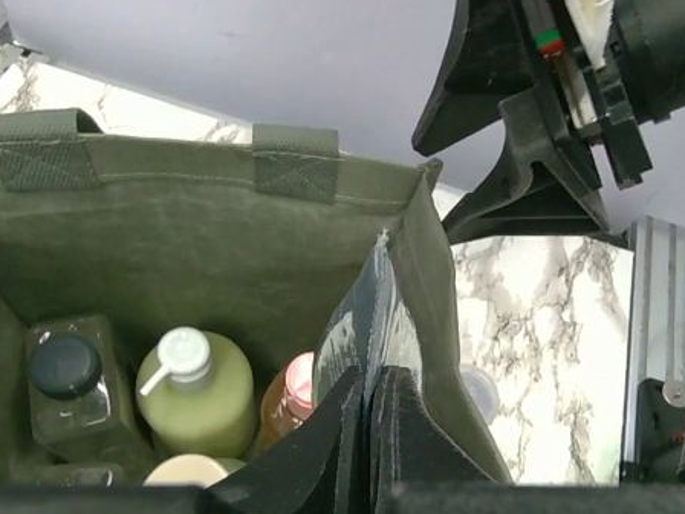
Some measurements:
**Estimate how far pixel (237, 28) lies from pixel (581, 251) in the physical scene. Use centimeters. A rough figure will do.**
43 centimetres

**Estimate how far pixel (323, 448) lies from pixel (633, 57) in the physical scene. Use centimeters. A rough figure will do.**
17 centimetres

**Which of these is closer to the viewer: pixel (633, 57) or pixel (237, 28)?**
Pixel (633, 57)

